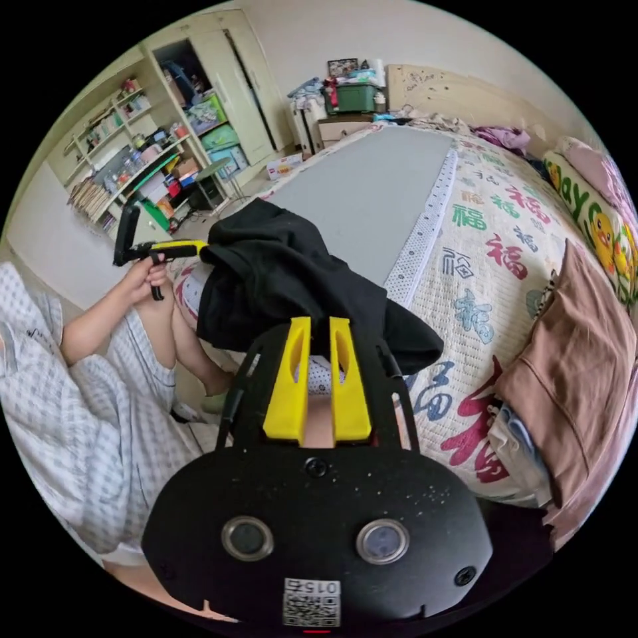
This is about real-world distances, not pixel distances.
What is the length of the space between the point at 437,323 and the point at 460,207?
365 mm

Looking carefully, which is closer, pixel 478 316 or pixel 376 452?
pixel 376 452

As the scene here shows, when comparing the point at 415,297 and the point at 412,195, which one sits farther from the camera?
the point at 412,195

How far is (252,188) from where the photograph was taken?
1.715 metres

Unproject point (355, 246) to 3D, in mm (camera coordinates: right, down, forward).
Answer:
(70, -143, 332)

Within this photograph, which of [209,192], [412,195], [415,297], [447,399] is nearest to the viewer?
[447,399]

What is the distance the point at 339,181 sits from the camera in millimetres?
456

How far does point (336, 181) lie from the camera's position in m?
0.455

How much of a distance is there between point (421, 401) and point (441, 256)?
26.3 centimetres

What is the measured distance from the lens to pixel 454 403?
7.92 inches

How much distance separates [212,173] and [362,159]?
4.418 ft

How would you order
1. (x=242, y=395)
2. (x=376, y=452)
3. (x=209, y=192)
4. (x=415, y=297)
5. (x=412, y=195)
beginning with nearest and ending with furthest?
(x=376, y=452) < (x=242, y=395) < (x=415, y=297) < (x=412, y=195) < (x=209, y=192)

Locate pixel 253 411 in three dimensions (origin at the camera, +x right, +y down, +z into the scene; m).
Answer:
(-0.025, 0.034, 0.064)

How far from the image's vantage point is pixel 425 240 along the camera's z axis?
0.312 m

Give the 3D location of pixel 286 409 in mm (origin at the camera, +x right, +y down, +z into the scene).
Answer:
(-12, 33, 65)

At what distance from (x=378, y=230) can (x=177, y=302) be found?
1.761 feet

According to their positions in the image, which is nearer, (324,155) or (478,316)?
(478,316)

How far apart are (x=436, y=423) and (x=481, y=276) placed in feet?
0.880

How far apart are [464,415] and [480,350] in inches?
3.91

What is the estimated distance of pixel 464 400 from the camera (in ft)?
0.649

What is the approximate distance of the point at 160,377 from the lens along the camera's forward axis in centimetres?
35.8

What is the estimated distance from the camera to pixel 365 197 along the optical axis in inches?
15.59

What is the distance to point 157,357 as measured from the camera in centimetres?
38.1
